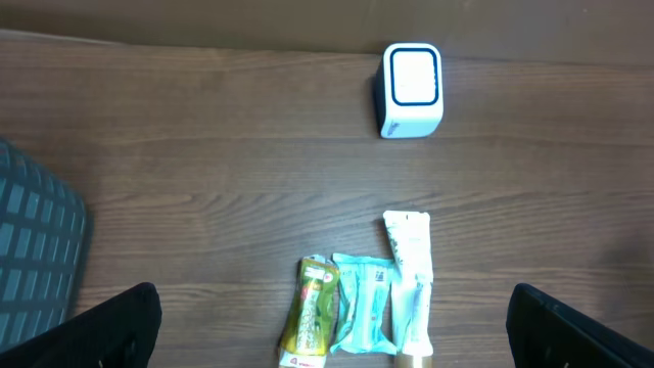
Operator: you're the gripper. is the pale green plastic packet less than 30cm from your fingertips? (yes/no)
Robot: No.
